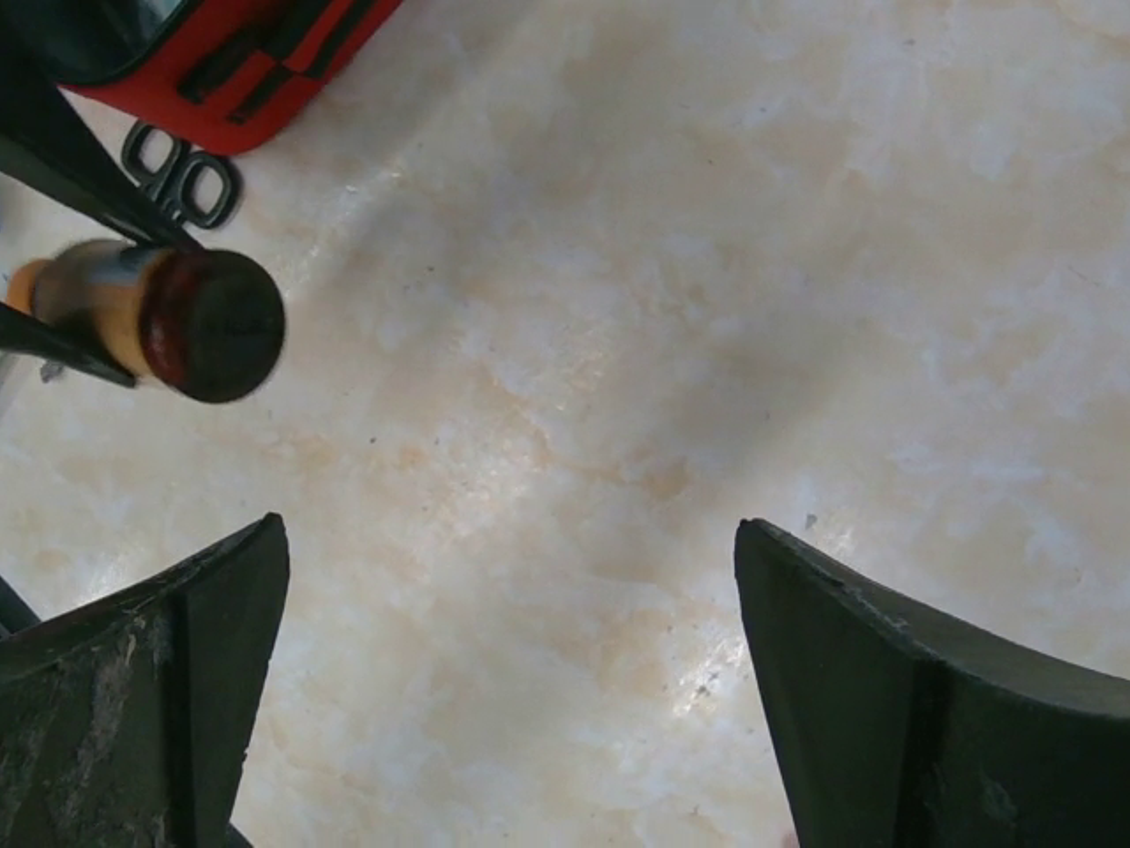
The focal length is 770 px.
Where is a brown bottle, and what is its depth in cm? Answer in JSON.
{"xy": [179, 310], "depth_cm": 20.3}
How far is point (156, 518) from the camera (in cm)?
37.7
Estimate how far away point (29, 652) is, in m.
0.082
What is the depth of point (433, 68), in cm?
32.3
